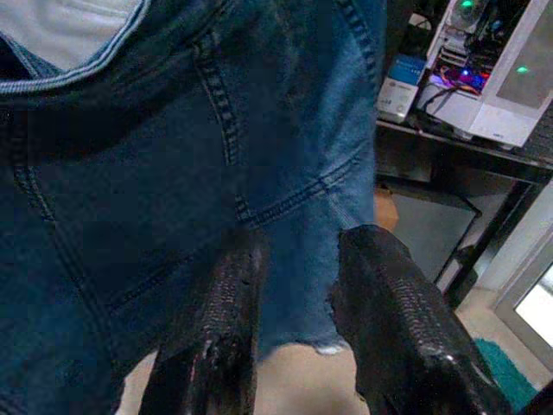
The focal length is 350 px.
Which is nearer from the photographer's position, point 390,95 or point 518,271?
point 390,95

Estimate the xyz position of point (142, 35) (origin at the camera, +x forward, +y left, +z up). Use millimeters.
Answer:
(113, 44, 55)

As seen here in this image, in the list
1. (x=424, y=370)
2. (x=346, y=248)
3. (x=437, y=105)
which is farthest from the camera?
(x=437, y=105)

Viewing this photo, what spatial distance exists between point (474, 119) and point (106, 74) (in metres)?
0.96

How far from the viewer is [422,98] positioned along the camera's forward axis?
41.77 inches

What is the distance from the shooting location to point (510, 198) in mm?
1105

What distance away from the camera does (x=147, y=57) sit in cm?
12.2

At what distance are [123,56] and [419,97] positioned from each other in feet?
3.64

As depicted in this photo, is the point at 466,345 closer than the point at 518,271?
Yes

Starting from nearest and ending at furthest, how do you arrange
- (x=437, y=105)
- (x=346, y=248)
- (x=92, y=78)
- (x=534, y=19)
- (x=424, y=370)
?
(x=424, y=370)
(x=346, y=248)
(x=92, y=78)
(x=534, y=19)
(x=437, y=105)

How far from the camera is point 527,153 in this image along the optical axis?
964 mm

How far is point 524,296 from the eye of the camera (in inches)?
52.08

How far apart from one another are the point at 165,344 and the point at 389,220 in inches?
39.14

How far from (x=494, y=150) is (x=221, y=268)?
1.05m

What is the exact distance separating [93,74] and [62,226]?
0.07 meters

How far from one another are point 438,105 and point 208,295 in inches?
43.56

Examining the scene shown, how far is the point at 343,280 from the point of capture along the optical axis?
0.09m

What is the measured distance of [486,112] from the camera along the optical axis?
0.87 metres

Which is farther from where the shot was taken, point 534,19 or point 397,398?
point 534,19

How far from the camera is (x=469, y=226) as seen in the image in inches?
47.76

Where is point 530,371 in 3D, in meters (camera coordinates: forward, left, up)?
(1.161, -0.858, -0.563)

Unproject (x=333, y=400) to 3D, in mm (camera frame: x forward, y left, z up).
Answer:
(892, -150, -510)

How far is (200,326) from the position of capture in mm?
60
